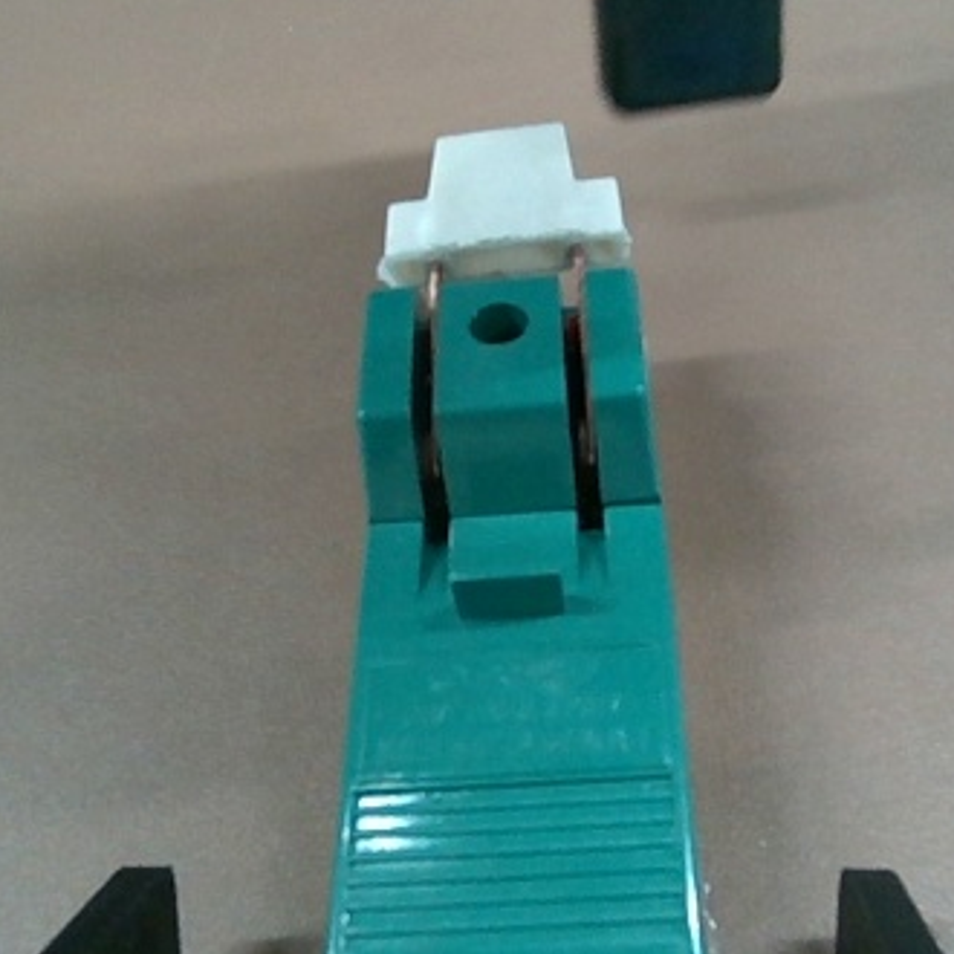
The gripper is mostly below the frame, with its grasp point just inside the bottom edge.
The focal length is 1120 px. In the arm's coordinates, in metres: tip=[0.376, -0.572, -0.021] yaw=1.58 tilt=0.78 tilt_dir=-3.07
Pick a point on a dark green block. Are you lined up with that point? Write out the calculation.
Dark green block: pixel (516, 764)
Going straight down, the gripper lands at: (508, 936)
Offset right in the image: about 0.006 m
Offset up in the image: about 0.005 m
Image right, in the arm's axes = (cos(yaw), sin(yaw)) = (cos(1.58), sin(1.58)) = (-0.009, 1.000)
Image up, in the arm's axes = (-sin(yaw), cos(yaw)) = (-1.000, -0.009)
Move = offset right * image right + offset up * image up = 0.006 * (-0.009, 1.000) + 0.005 * (-1.000, -0.009) = (-0.005, 0.006) m
Target = tip + move = (0.376, -0.572) + (-0.005, 0.006) = (0.371, -0.566) m
Length of the move = sqrt((-0.005)^2 + 0.006^2) = 0.008 m
Lined up (within 0.02 m)? 0.008 < 0.02, so yes
